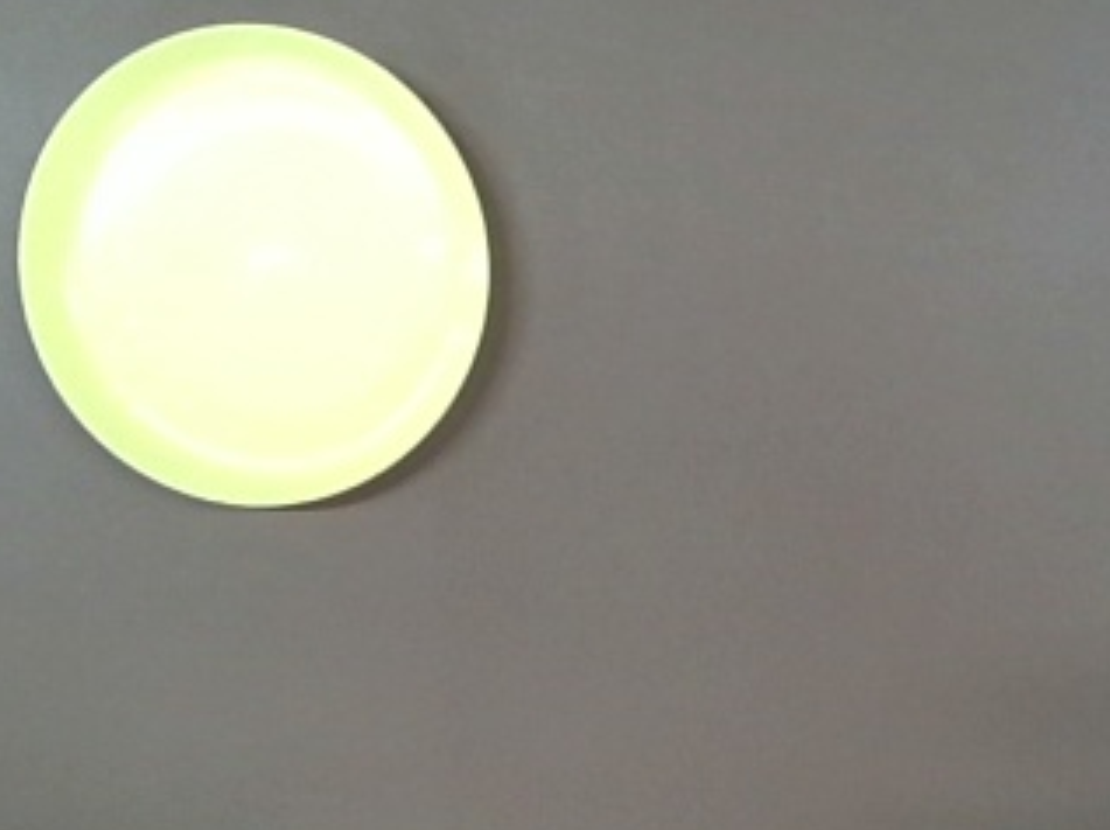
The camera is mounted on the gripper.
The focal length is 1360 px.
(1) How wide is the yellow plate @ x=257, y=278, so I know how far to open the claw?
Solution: My estimate is 18.8 cm.
